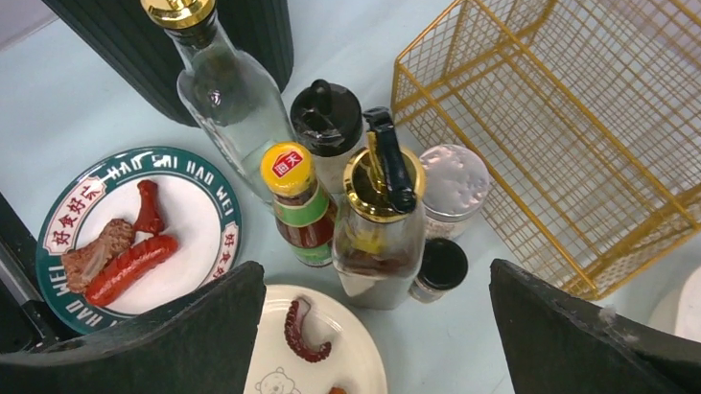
Operator: The cap at pixel <288, 169> or the bottle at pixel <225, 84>: which is farther from the fingertips of the gripper?
Robot: bottle
Operator: Would the fingertips undershoot the black-lidded jar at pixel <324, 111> if the gripper advanced 20 in? Answer yes or no.
Robot: No.
Operator: Is moving left what the black-lidded jar must do to come in line with the stationary gripper? Answer yes or no.
Robot: No.
